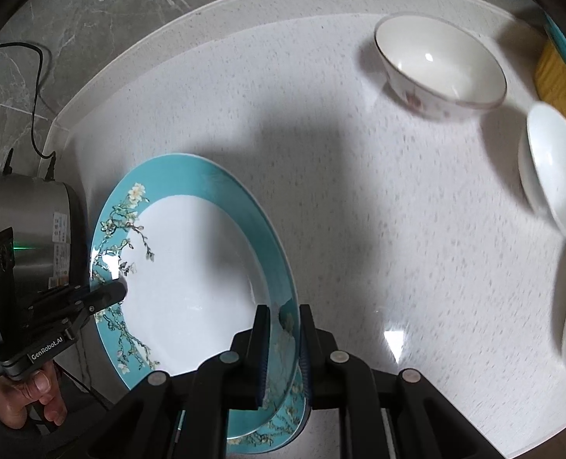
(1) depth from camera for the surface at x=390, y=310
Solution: About 16.1 cm
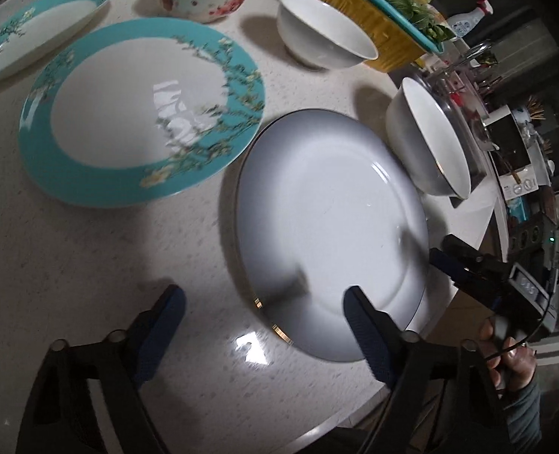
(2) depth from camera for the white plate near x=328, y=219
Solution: About 16.4 cm
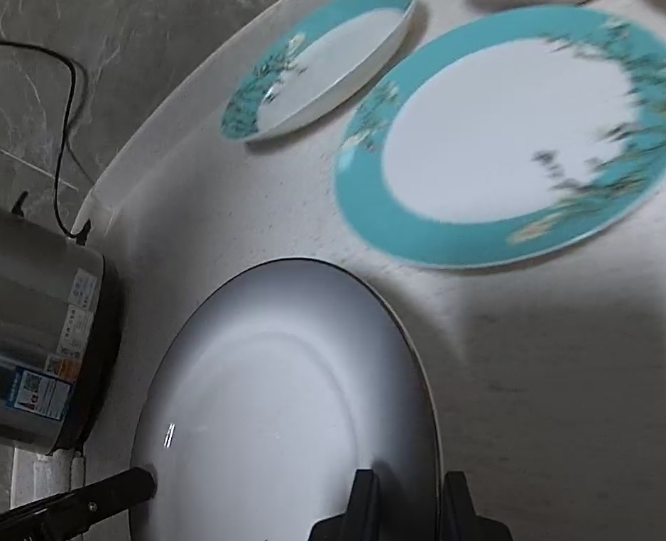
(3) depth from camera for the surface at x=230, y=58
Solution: About 47.9 cm
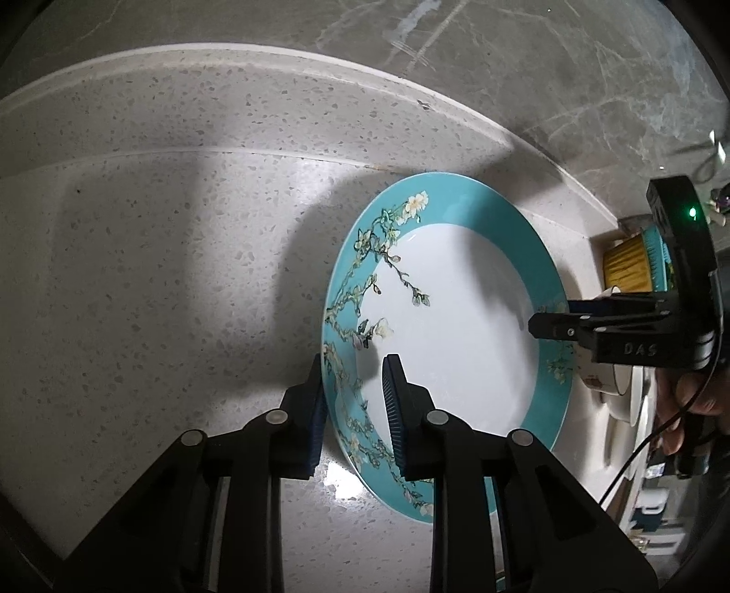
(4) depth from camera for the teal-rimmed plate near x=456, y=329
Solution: About 18.8 cm
